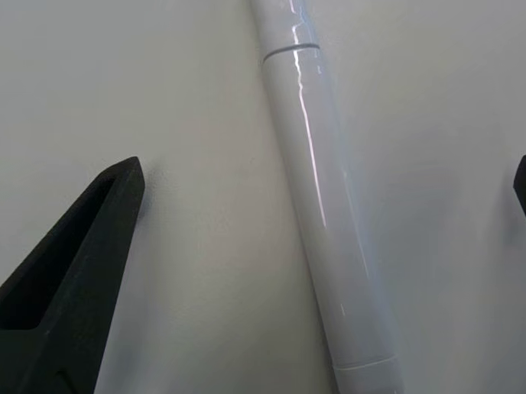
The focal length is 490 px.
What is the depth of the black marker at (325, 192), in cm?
12.5
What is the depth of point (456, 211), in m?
0.134
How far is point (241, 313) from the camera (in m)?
0.127
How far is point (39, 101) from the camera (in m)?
0.137
